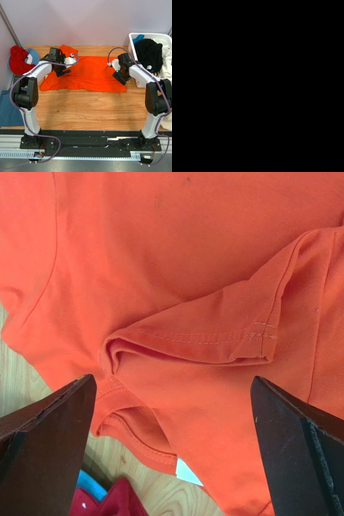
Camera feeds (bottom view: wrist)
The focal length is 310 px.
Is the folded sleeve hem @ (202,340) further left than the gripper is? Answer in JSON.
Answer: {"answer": false}
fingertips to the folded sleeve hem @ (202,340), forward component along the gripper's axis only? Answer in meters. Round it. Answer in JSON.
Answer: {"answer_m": 0.05}
